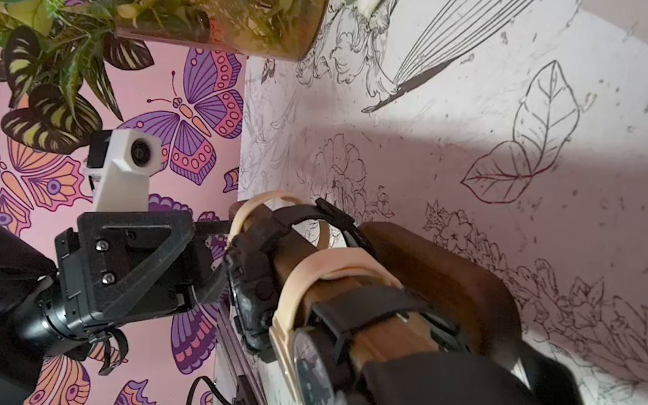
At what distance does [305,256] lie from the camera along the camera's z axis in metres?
0.18

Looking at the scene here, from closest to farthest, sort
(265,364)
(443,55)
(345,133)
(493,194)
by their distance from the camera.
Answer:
(493,194), (443,55), (345,133), (265,364)

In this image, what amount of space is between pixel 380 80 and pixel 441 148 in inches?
3.20

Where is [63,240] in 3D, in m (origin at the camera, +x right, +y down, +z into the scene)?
(-0.174, 0.024, 0.284)

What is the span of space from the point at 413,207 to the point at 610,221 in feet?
0.37

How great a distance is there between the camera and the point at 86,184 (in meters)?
0.66

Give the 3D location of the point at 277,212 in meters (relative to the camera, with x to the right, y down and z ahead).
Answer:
(-0.023, 0.005, 0.212)

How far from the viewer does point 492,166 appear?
0.18m

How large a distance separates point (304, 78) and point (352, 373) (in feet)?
1.12

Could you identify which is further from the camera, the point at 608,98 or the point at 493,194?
the point at 493,194

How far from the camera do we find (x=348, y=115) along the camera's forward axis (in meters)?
0.32

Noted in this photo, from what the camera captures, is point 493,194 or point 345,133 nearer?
point 493,194

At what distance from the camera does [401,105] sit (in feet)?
0.82

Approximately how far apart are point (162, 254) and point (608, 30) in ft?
0.83

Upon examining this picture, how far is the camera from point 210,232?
1.088ft

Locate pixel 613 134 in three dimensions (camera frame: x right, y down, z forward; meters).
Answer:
(0.101, -0.022, 0.133)

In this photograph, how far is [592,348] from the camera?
13.8 cm

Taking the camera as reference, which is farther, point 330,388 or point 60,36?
point 60,36

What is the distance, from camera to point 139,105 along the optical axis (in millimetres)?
672

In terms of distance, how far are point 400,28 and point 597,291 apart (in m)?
0.18

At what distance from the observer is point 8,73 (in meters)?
0.32

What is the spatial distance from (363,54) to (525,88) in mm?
153

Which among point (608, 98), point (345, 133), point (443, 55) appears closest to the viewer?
point (608, 98)
